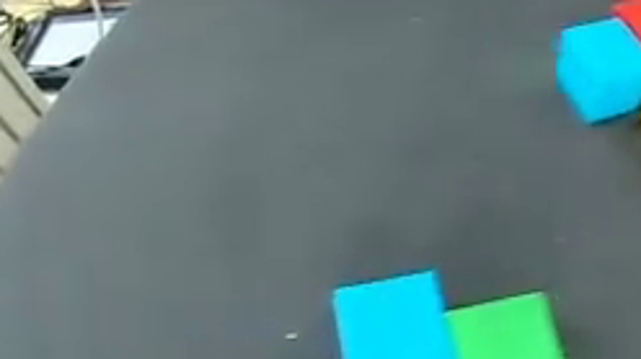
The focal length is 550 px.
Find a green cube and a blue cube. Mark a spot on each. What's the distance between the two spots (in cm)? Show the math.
Green cube: at (507, 347), depth ≈ 14.8 cm
Blue cube: at (394, 321), depth ≈ 15.3 cm
Gap across the image ≈ 3.3 cm
Depth gap = 15.3 - 14.8 = 0.5 cm
Distance = sqrt(gap across the image^2 + depth gap^2) = sqrt(3.3^2 + 0.5^2) = 3.3 cm
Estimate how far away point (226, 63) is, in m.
0.243
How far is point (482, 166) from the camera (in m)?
0.208
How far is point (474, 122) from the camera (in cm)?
21.8
